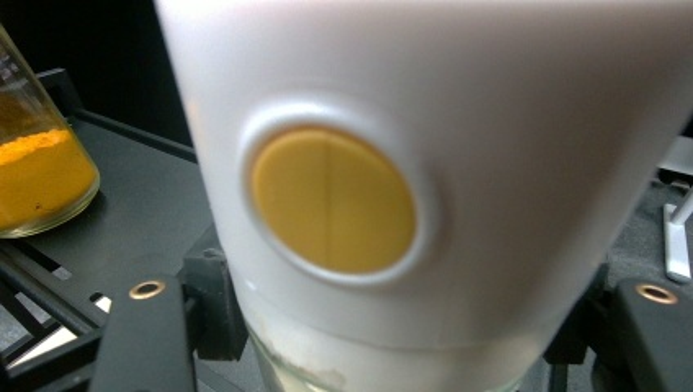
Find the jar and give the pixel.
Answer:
(424, 123)

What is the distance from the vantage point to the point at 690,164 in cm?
151.2

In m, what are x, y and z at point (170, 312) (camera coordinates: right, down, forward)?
(-0.031, 0.021, 0.063)

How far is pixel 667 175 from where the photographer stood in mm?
1678

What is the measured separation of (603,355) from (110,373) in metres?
0.09

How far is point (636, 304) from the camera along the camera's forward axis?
2.54 inches

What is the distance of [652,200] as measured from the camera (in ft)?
5.38

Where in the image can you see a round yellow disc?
(332, 200)

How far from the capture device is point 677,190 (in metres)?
1.70

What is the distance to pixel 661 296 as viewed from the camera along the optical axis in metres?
0.07

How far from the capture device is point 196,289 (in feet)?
0.24

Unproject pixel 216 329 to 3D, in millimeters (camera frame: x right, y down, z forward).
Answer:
(-28, 29, 76)

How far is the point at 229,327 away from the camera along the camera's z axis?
7.6cm
